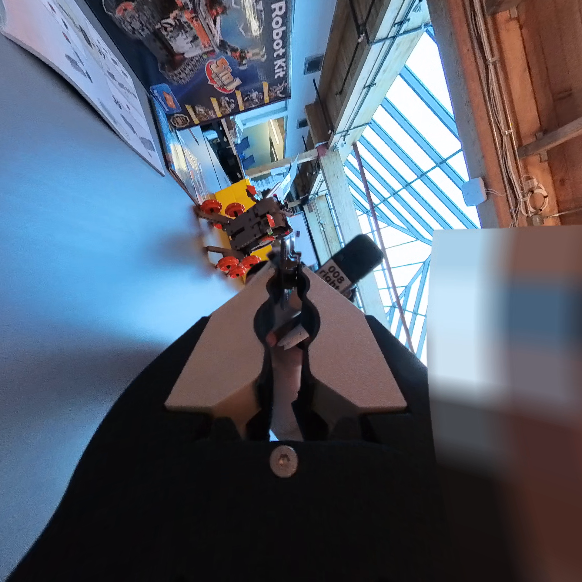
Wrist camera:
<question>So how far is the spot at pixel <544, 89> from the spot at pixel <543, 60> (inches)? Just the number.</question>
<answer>8.5</answer>
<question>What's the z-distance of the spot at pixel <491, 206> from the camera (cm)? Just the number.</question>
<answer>232.8</answer>
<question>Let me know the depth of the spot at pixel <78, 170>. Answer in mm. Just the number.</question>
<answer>159</answer>
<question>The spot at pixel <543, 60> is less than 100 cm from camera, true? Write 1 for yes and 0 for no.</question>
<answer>0</answer>
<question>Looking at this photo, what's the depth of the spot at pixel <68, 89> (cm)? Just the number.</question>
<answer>17.4</answer>
